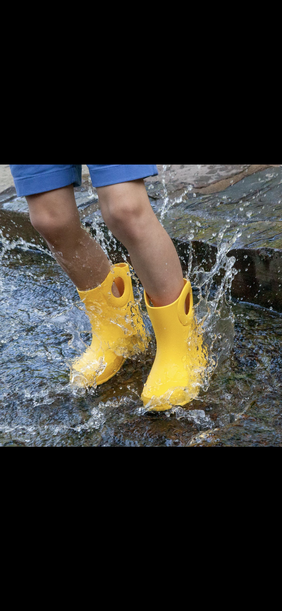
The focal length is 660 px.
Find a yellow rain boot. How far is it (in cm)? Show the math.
Position in the image: (175, 354)
Edges: (169, 408), (184, 279)
Apparent size = sqrt((184 - 169)**2 + (408 - 279)**2) = 130 px
Actual size ~ 21.0 cm
Depth = focal length * actual size / apparent size = 660 * 21.0 / 130 = 106.6 cm
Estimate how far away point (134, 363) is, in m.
1.212
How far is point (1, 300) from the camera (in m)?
1.555
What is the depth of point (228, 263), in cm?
132.9
